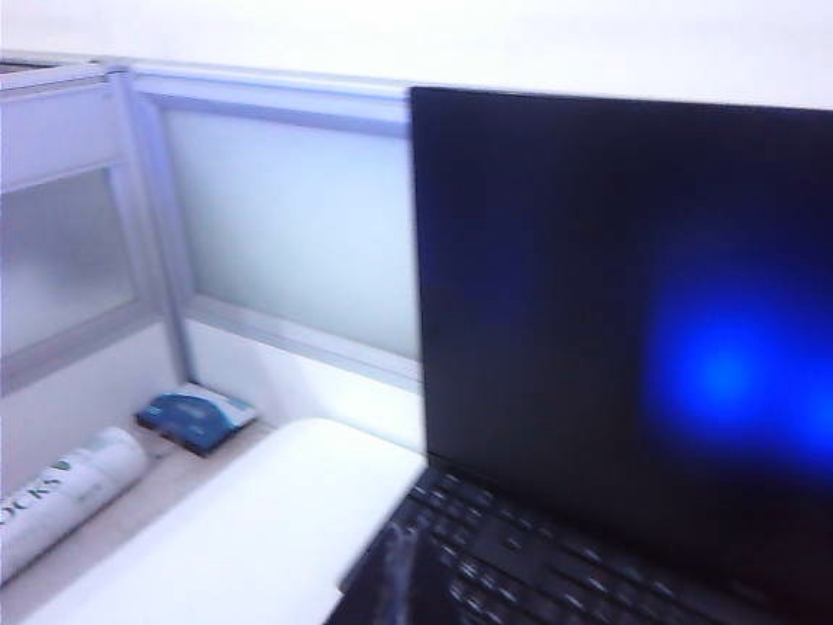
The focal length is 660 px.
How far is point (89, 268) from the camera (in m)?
0.79
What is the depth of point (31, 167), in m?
0.69
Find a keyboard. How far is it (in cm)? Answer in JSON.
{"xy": [519, 567], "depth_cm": 54.0}
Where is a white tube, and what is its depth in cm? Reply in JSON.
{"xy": [76, 486], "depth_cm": 69.6}
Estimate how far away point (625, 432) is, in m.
0.48
